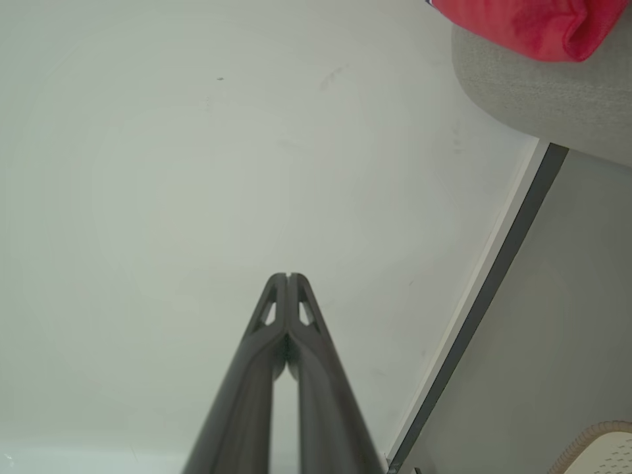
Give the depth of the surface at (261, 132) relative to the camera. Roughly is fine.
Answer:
The surface at (261, 132) sits about 520mm away.
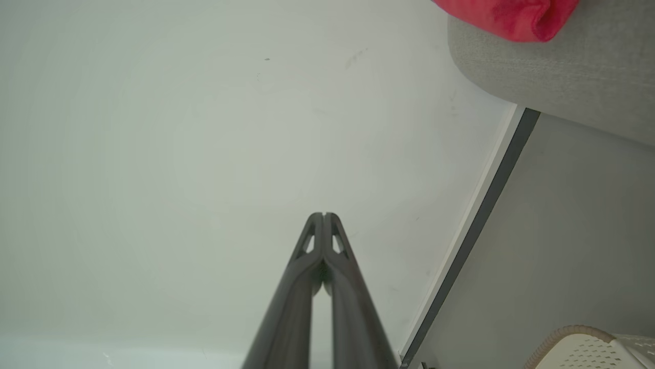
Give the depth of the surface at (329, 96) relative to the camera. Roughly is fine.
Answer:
The surface at (329, 96) sits about 507mm away.
